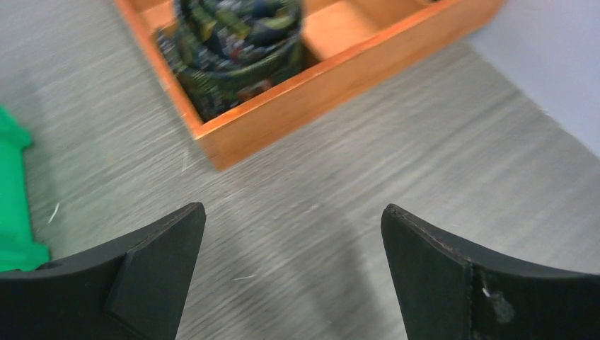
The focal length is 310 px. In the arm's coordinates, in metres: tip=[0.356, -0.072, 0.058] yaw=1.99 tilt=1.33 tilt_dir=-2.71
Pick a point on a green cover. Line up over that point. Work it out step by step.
Green cover: at (23, 254)
Spot straight below the gripper: (294, 235)
Error right in the picture ≈ -0.148 m
Error up in the picture ≈ -0.016 m
Picture right, in the arm's axes = (cos(yaw), sin(yaw)) = (cos(1.99), sin(1.99)) = (-0.407, 0.913)
Picture up, in the arm's axes = (-sin(yaw), cos(yaw)) = (-0.913, -0.407)
Move = error right · picture right + error up · picture up = -0.148 · (-0.407, 0.913) + (-0.016) · (-0.913, -0.407) = (0.075, -0.129) m
Target = tip + move = (0.356, -0.072) + (0.075, -0.129) = (0.431, -0.201) m
Distance to move = √(0.075² + (-0.129)²) = 0.149 m
Lined up before the move (within 0.02 m)? 0.149 ≥ 0.02, so no
